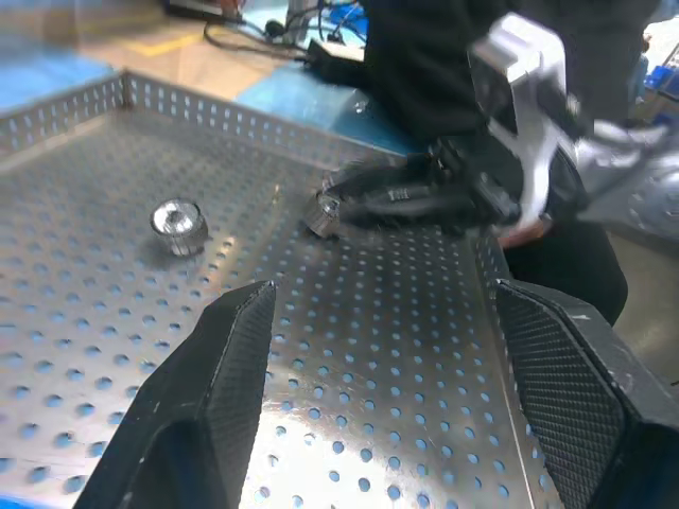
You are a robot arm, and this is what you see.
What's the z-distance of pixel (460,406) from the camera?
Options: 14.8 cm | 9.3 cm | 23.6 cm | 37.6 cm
23.6 cm
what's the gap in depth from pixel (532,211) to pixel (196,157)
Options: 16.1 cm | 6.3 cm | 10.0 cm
16.1 cm
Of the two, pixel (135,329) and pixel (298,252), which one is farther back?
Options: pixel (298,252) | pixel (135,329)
pixel (298,252)
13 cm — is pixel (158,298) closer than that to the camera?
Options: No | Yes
No
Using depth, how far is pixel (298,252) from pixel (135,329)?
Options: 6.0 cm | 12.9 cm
12.9 cm
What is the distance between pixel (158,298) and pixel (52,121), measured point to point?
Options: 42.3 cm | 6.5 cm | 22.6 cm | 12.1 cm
22.6 cm
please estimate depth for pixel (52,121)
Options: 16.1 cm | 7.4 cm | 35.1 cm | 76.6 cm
35.1 cm
